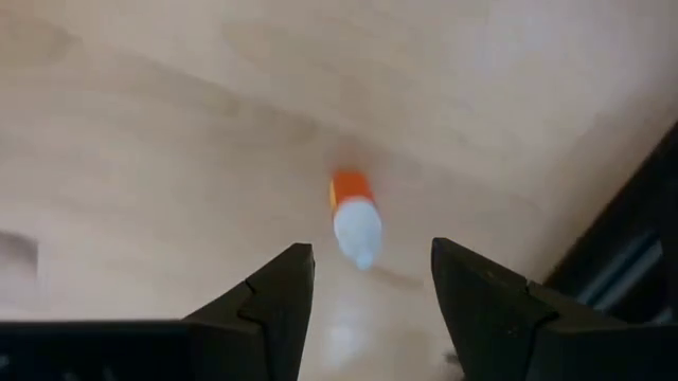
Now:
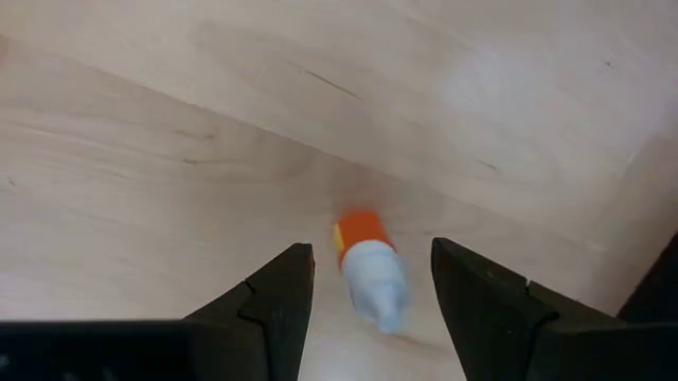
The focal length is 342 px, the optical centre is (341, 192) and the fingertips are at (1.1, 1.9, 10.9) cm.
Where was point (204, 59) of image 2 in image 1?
[224, 49]
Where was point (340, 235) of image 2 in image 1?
[334, 193]
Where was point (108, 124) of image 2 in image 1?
[144, 100]
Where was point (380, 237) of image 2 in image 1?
[364, 195]
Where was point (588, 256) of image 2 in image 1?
[539, 214]
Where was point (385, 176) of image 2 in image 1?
[372, 143]
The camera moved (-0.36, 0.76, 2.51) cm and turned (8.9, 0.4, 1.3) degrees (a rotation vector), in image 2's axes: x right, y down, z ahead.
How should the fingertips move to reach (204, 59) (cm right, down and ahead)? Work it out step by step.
Match in image 1: (224, 49)
Lens distortion: small
Without the rotation = (224, 49) rotated by (-8.9, -0.4, -1.3) degrees = (225, 110)
Disparity in y = 110 − 59 = 51 px
Pixels from centre = 110 − 192 = -82 px
Depth = (focal length × move down − pixels from centre × move ahead) ÷ disparity = (342 × 0.76 − (-82) × 2.51) ÷ 51 = (259.92 − (-205.82)) ÷ 51 = 465.74 ÷ 51 = 9.1 cm
Right of the camera = (x − centre x) × depth ÷ focal length = (204 − 341) × 9.1 ÷ 342 = -3.6 cm
Down from the camera = (y − centre y) × depth ÷ focal length = (59 − 192) × 9.1 ÷ 342 = -3.5 cm
From the fingertips = (right, down, depth) − fingertips = (-3.6, -3.5, 9.1) − (1.1, 1.9, 10.9) = (-4.7, -5.4, -1.8) cm
Is that point where the fingertips would close? no
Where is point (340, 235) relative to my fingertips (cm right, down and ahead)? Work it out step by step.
Match in image 1: (334, 193)
Lens distortion: small
Without the rotation = (334, 193) rotated by (-8.9, -0.4, -1.3) degrees = (332, 247)
Disparity in y = 247 − 235 = 12 px
Pixels from centre = 247 − 192 = 55 px
Depth = (focal length × move down − pixels from centre × move ahead) ÷ disparity = (342 × 0.76 − 55 × 2.51) ÷ 12 = (259.92 − 138.05) ÷ 12 = 121.87 ÷ 12 = 10.2 cm
Right of the camera = (x − centre x) × depth ÷ focal length = (340 − 341) × 10.2 ÷ 342 = 0.0 cm
Down from the camera = (y − centre y) × depth ÷ focal length = (235 − 192) × 10.2 ÷ 342 = 1.3 cm
From the fingertips = (right, down, depth) − fingertips = (0.0, 1.3, 10.2) − (1.1, 1.9, 10.9) = (-1.1, -0.6, -0.7) cm
Is that point where the fingertips would close? yes
